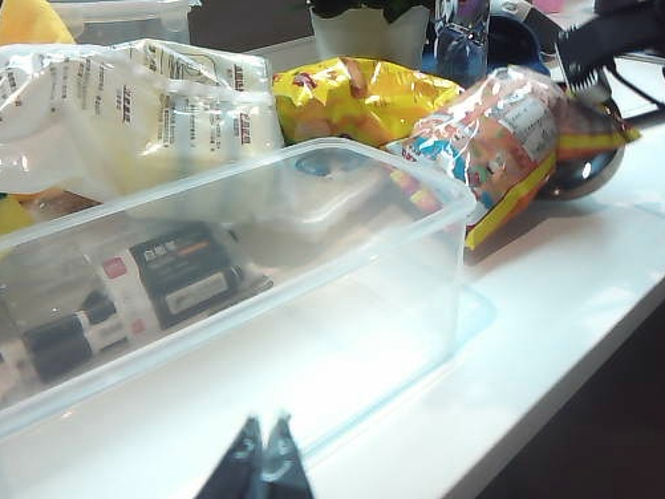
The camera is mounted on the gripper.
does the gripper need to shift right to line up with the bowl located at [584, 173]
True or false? True.
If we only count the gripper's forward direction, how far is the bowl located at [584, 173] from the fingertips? ~0.365 metres.
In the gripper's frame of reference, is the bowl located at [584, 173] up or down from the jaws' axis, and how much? Down by 0.130 metres.
